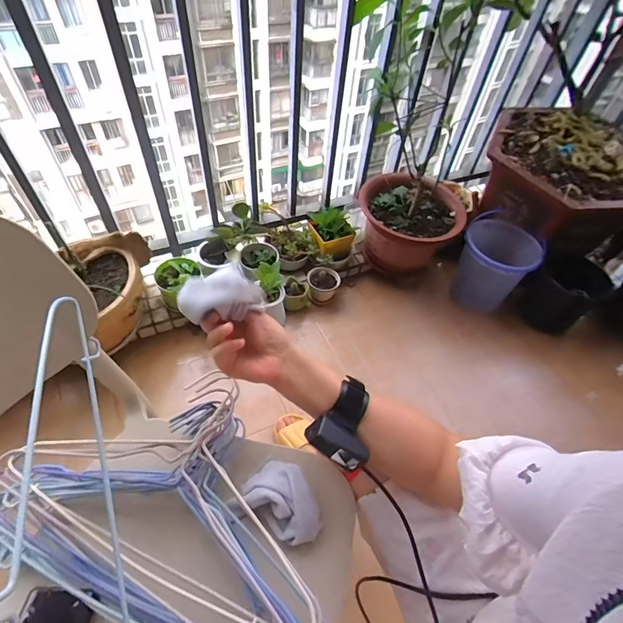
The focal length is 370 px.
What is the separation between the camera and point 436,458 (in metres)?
0.425

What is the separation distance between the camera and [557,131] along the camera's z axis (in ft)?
3.173

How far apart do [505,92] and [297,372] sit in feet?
3.649

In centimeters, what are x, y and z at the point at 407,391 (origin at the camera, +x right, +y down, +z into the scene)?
(27.8, 23.3, 107.6)

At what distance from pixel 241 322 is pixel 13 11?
65.0 cm

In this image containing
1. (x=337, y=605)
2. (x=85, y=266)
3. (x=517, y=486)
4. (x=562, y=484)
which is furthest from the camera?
(x=85, y=266)

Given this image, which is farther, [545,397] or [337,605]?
[545,397]

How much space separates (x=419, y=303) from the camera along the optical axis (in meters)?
1.167

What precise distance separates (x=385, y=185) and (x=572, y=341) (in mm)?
723

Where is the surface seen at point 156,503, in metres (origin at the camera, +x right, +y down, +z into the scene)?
(-0.196, 0.243, 0.470)

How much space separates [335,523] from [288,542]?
6.1cm

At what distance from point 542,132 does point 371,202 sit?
475 millimetres

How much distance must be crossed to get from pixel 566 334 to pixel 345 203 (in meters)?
0.766

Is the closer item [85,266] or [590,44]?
[85,266]

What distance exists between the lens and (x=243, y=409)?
95.0 cm

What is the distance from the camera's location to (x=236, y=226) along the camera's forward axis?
107.8 cm

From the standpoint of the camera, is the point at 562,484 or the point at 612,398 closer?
the point at 562,484

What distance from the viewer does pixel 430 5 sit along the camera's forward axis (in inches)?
33.50

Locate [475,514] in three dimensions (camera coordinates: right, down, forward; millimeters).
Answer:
(148, 184, 337)

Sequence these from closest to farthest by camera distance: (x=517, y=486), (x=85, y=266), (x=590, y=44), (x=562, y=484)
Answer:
(x=562, y=484)
(x=517, y=486)
(x=85, y=266)
(x=590, y=44)

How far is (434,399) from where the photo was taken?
108.1cm

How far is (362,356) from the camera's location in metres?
1.098

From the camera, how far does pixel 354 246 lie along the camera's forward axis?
1220 mm
